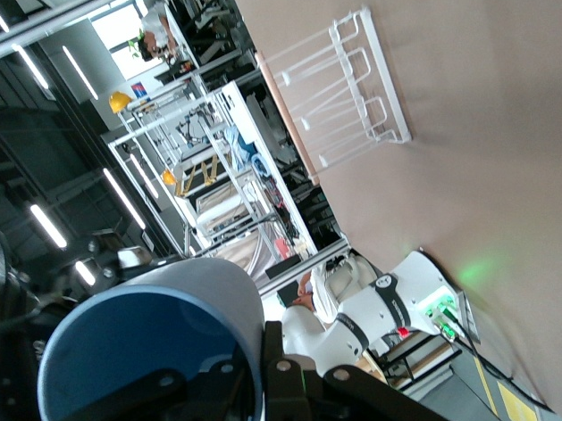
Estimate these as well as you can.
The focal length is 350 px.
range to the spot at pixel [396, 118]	61.0 cm
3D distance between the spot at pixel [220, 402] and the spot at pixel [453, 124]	51.5 cm
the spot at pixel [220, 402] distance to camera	9.2 cm
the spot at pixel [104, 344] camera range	16.0 cm
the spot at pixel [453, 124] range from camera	49.6 cm
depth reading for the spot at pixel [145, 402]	9.9 cm
